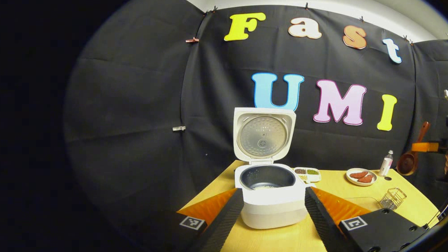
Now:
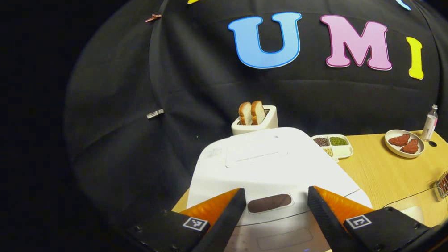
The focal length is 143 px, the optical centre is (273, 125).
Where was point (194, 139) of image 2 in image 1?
[203, 156]
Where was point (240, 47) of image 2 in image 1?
[257, 97]
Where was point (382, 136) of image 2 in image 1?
[345, 172]
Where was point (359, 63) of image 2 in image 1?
[336, 119]
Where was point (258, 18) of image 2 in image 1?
[274, 76]
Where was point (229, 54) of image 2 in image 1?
[248, 99]
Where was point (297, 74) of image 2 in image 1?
hidden
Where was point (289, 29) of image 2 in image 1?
[293, 89]
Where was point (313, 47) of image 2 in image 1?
[307, 105]
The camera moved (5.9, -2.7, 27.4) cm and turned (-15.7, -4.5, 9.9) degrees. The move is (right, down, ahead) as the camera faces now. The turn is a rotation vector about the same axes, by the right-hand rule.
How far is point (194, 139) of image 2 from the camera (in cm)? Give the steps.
In image 1: (203, 156)
Lens distortion: too large to triangulate
Estimated depth ≈ 76.6 cm
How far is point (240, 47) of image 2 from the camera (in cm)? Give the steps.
In image 1: (257, 97)
Lens distortion: too large to triangulate
Estimated depth ≈ 52.9 cm
